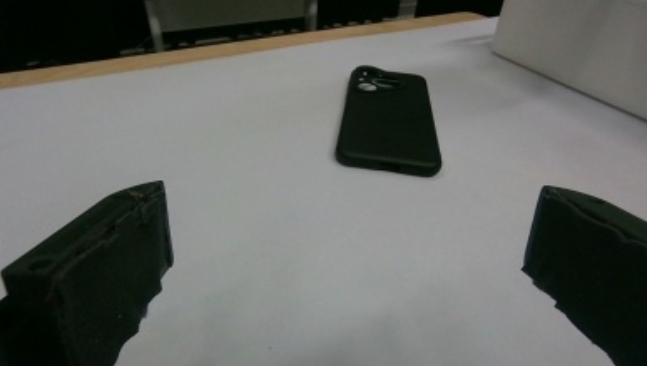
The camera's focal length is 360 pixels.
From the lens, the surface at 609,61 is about 36 centimetres away.
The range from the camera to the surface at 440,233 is 22 centimetres.
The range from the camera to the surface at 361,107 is 32 centimetres.
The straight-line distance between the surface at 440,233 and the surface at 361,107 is 14 centimetres.
